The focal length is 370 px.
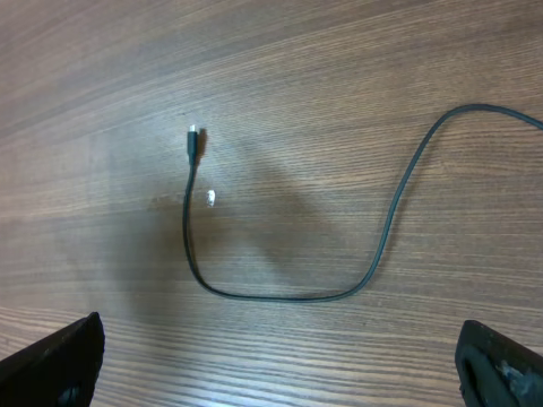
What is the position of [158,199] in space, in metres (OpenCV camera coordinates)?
(-0.123, -0.004, 0.405)

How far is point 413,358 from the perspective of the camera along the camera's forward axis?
0.27 meters

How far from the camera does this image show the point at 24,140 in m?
0.54

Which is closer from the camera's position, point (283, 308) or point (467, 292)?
point (467, 292)

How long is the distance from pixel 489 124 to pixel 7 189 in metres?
0.61

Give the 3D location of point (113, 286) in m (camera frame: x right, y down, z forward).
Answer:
(-0.179, 0.095, 0.421)

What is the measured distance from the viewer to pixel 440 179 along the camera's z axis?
27.8 cm

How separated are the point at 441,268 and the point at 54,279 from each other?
0.45 m

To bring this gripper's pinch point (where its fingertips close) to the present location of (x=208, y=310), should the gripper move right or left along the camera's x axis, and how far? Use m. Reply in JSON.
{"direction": "left", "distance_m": 0.063}

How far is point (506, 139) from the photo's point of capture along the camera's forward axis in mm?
261

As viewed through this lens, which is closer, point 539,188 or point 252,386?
point 539,188

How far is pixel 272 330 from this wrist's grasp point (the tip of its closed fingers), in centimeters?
24.6

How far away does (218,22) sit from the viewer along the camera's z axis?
395mm

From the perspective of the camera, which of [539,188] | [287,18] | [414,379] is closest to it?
[539,188]

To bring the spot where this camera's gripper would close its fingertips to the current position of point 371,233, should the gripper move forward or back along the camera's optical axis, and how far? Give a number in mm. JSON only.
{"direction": "forward", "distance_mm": 202}

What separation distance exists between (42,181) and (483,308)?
53.6cm

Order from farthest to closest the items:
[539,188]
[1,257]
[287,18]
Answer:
[1,257], [287,18], [539,188]

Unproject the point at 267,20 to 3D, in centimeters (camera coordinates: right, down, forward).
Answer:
(-0.4, -18.3, 36.6)

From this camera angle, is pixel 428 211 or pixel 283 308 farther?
pixel 283 308

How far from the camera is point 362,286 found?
296 millimetres

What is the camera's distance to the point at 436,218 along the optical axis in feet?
0.91

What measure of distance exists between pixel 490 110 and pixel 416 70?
0.214 ft

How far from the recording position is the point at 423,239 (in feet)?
0.92

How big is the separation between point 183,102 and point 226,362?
272 mm

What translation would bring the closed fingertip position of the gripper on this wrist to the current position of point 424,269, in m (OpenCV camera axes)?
(0.115, 0.016, 0.182)

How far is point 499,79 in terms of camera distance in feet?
0.88

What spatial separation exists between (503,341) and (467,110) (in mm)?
244
